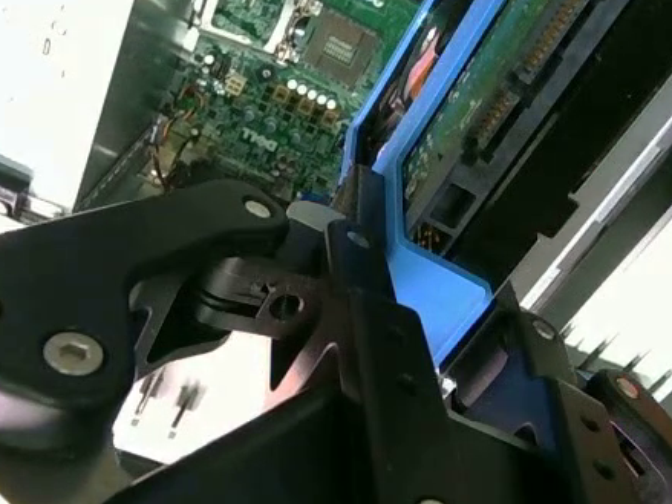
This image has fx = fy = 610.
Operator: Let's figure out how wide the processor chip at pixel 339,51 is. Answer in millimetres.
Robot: I'd say 41 mm.
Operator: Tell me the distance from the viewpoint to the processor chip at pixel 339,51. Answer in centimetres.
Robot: It's about 40.0 cm away.
